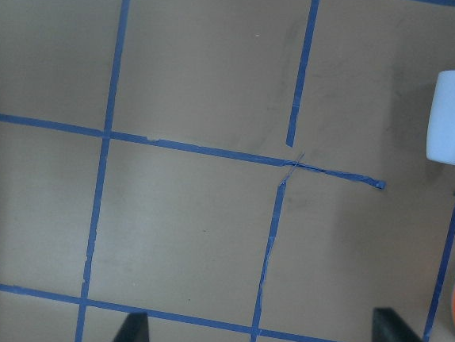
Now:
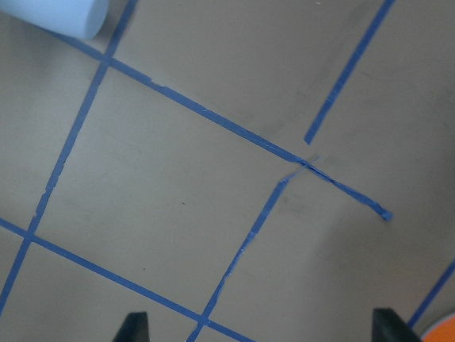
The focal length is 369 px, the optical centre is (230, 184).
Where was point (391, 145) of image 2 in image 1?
[360, 125]
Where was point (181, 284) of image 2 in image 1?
[225, 303]
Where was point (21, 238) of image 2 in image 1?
[77, 305]
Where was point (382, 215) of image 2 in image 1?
[376, 185]
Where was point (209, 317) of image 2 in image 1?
[259, 326]
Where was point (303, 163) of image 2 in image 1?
[293, 164]
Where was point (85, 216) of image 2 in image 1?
[125, 269]
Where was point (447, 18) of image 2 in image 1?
[366, 10]
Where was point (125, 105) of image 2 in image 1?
[132, 165]
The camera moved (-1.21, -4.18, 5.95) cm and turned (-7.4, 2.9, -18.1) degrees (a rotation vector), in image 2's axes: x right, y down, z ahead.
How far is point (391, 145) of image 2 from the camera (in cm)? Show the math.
Same point in image 1: (360, 125)
Lens distortion: small
Corrected for the turn = (360, 125) rotated by (7.4, -2.9, 18.1) degrees = (362, 118)
Shift in x = 362 - 391 = -29 px
Pixels from centre = 362 - 230 = 132 px
Depth = (focal length * move right - pixels from centre * move ahead) / shift = (369 * (-1.21) - 132 * 5.95) / (-29) = (-446.49 - 785.4) / (-29) = -1231.89 / (-29) = 42.5 cm
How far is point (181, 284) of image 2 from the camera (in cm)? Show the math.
Same point in image 1: (225, 303)
Lens distortion: small
Corrected for the turn = (225, 303) rotated by (7.4, -2.9, 18.1) degrees = (179, 243)
Shift in y = 243 - 284 = -41 px
Pixels from centre = 243 - 184 = 59 px
Depth = (focal length * move down - pixels from centre * move ahead) / shift = (369 * (-4.18) - 59 * 5.95) / (-41) = (-1542.42 - 351.05) / (-41) = -1893.47 / (-41) = 46.2 cm
